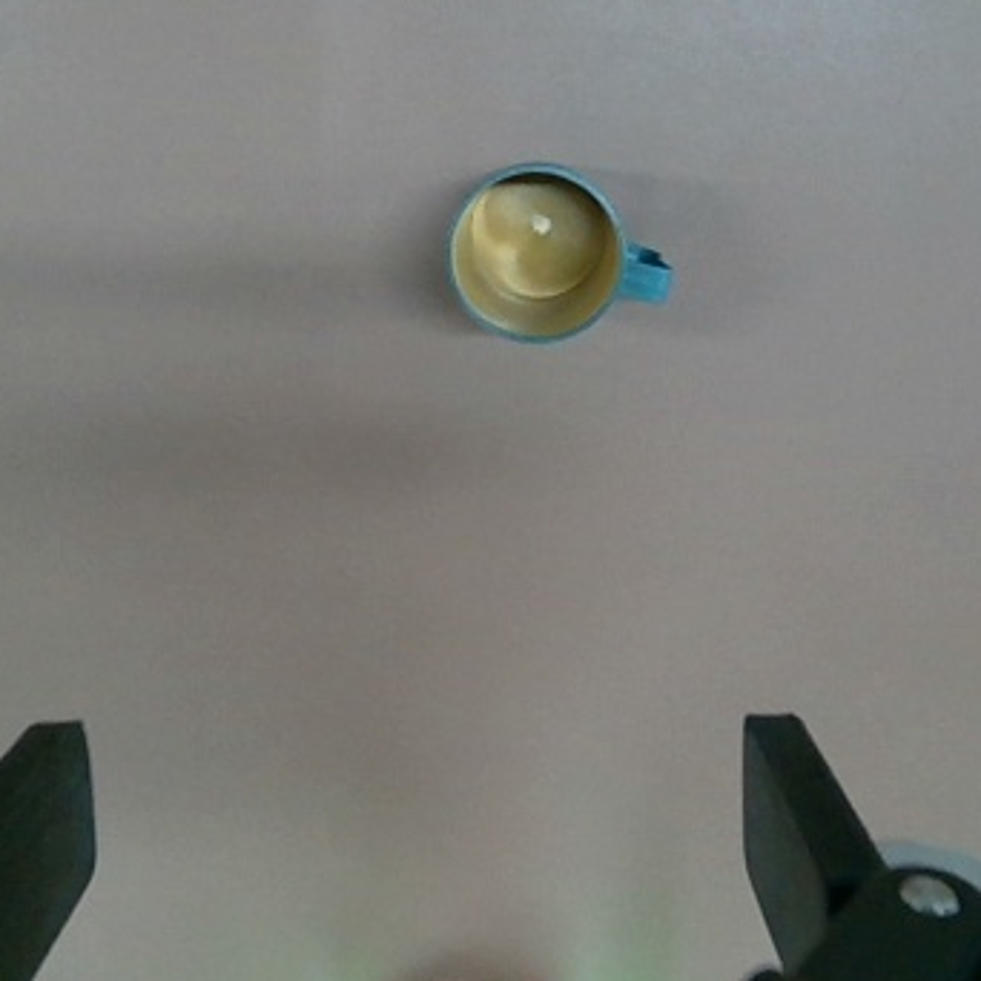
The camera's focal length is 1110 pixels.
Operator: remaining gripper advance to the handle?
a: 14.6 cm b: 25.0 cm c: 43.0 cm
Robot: c
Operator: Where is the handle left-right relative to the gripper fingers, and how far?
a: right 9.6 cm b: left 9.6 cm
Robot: a
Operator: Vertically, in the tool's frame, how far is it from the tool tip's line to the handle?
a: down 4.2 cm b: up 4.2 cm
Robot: b
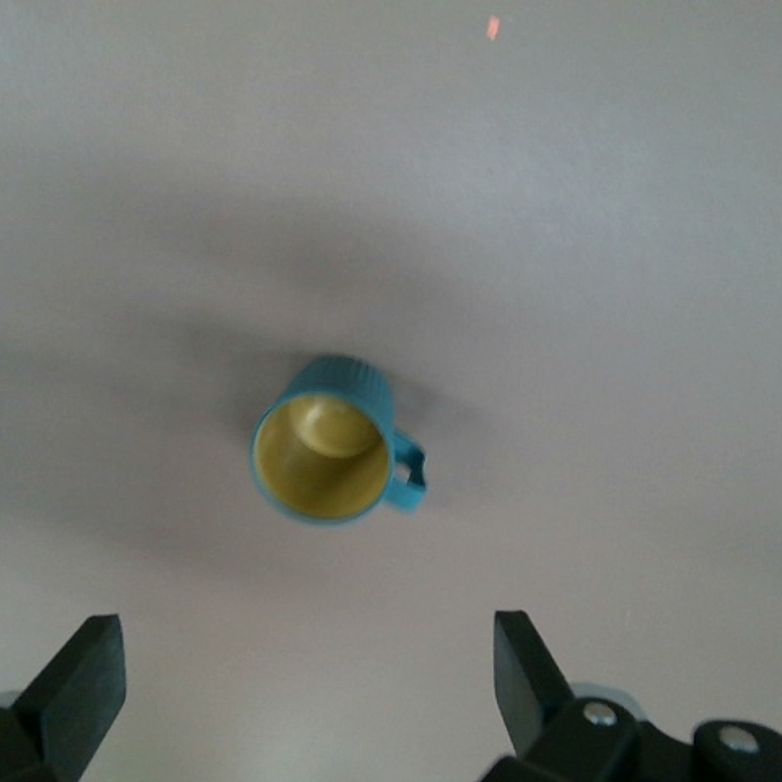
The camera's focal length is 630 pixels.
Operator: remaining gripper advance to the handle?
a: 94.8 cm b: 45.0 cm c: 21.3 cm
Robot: c
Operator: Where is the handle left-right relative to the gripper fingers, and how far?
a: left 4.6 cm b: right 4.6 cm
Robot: b
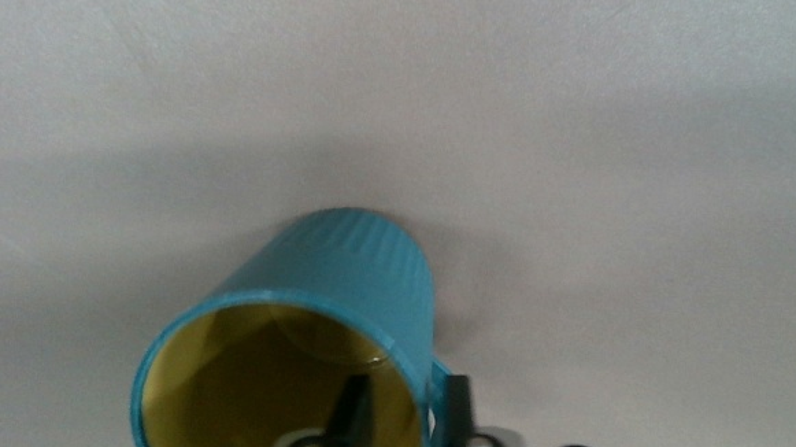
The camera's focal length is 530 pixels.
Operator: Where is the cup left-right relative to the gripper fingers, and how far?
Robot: left 1.9 cm
